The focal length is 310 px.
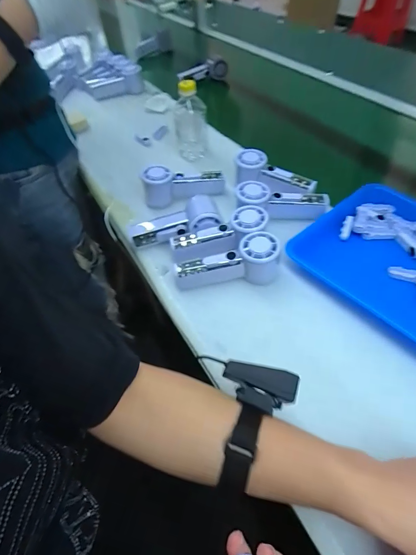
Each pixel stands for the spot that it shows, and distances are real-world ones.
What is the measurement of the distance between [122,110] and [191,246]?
24.17 inches

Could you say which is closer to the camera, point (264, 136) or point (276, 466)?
point (276, 466)

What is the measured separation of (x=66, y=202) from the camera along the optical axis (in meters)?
0.618

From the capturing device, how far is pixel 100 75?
3.326 ft

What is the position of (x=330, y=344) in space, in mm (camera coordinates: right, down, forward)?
(156, 85, 391)

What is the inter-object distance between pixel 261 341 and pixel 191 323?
0.097 metres

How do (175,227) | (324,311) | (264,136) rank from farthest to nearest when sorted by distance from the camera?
1. (264,136)
2. (175,227)
3. (324,311)

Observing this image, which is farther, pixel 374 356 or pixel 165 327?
pixel 165 327

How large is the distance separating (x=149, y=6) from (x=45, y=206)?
1.917 m

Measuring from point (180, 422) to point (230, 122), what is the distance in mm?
969

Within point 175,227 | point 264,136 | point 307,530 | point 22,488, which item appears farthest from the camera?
point 264,136

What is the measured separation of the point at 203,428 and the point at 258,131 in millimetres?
907

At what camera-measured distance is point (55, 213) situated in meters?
0.608

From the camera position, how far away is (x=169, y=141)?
70.2 cm

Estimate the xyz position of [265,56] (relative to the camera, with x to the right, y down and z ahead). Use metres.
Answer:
(0.211, -0.808, 1.121)

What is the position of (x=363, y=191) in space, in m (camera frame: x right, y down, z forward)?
(0.268, -0.148, 0.528)

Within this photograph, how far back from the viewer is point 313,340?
0.396 m

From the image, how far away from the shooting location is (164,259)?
495mm

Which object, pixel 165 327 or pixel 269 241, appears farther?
pixel 165 327

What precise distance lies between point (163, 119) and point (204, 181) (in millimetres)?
334

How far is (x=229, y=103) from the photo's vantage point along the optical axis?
3.290ft

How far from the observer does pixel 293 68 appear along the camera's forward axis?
102.1cm

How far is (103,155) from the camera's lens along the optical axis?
77.5cm
